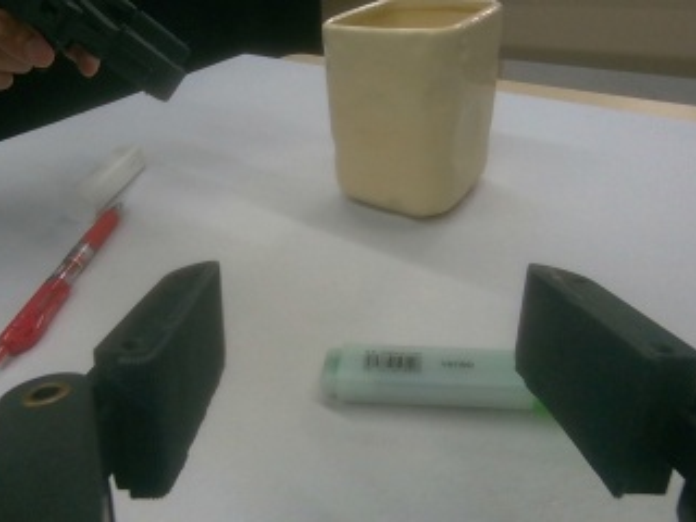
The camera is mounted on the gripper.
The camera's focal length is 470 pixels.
What's the camera depth reading for the spot at pixel x=53, y=251? Tell me briefly. Answer: 30.0 centimeters or so.
What is the depth value of the spot at pixel x=616, y=475? Tell me briefly. Answer: Depth: 7.4 centimeters.
I want to know how far the spot at pixel x=644, y=436 is from the camera. Tell me briefly. Answer: Estimated at 7.1 centimeters.
Determine the distance from the spot at pixel x=212, y=409 to the spot at pixel x=496, y=212. Tell me briefly. Answer: Best guess: 20.6 centimeters.
For my depth test, please say which of the spot at pixel x=496, y=212 and the spot at pixel x=212, y=409 is the farther object. Answer in a sentence. Answer: The spot at pixel x=496, y=212 is farther.
